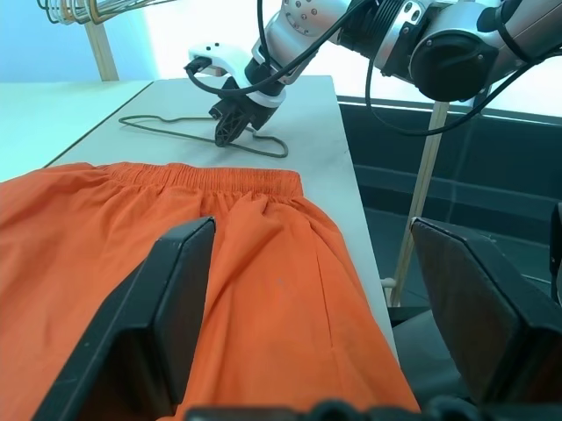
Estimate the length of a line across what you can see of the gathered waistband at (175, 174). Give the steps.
Physical size ≈ 21.0 cm
Edge pixels: (101, 169), (300, 184)
Size in the image = √((300 − 101)² + (184 − 169)²) = 200 px
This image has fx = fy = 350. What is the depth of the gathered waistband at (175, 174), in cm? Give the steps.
Depth = focal length × physical size ÷ size in the image = 350 × 21.0 ÷ 200 = 36.8 cm
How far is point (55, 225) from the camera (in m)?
0.299
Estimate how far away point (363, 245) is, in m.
0.300
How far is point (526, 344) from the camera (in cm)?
6.0
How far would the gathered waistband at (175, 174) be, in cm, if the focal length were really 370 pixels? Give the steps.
Depth = focal length × physical size ÷ size in the image = 370 × 21.0 ÷ 200 = 38.9 cm
